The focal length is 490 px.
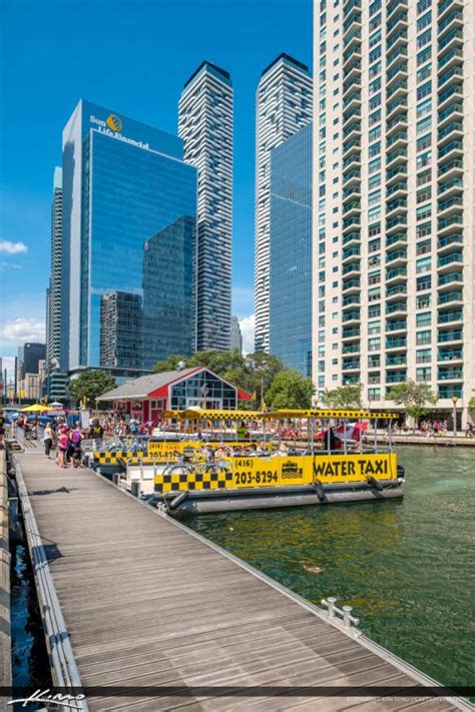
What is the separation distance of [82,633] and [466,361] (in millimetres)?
66335

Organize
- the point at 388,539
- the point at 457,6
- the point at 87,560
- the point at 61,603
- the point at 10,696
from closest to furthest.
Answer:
the point at 10,696
the point at 61,603
the point at 87,560
the point at 388,539
the point at 457,6

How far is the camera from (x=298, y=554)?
12.7 m

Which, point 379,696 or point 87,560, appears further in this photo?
point 87,560

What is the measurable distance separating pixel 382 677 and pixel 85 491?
13106mm

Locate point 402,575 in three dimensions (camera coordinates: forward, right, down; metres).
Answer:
(11.12, 3.75, 4.99)

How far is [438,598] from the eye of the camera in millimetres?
9828

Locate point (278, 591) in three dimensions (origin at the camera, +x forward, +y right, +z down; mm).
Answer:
(7859, 652, 3784)

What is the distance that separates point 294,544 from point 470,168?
68.4 metres

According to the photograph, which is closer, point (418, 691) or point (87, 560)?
point (418, 691)

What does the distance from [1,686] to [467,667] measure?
6.39 m

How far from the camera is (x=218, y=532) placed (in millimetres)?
14984

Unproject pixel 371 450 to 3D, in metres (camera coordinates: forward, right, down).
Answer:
(26.47, 7.24, 5.10)

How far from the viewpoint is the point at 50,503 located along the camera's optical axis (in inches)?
570

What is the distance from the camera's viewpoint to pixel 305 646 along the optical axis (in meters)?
6.05

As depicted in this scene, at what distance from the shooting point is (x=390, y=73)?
77.9 m

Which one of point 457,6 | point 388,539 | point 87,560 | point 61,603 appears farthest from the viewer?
point 457,6

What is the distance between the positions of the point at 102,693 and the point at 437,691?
3526mm

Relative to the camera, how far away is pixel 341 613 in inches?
265

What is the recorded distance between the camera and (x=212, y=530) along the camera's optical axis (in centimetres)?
1521

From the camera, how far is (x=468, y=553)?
12.8 metres

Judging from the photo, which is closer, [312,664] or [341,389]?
[312,664]

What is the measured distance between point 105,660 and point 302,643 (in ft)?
7.85
